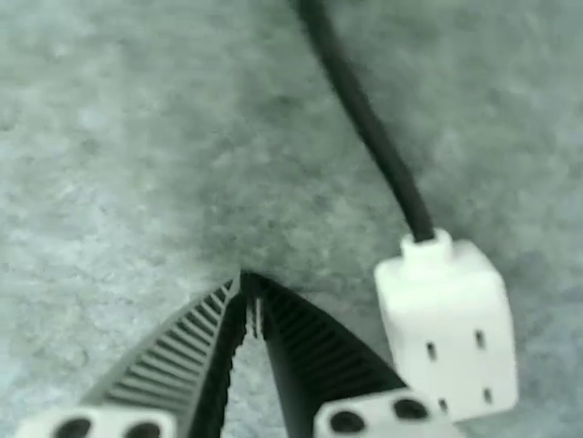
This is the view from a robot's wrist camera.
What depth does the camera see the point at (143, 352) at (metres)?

0.092

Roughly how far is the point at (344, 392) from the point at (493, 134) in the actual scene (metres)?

0.072

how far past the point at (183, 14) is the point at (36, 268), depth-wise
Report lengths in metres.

0.030

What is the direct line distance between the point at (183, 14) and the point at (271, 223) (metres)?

0.057

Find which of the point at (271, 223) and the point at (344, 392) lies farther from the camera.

point at (271, 223)

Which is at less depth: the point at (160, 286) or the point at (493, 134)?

point at (493, 134)

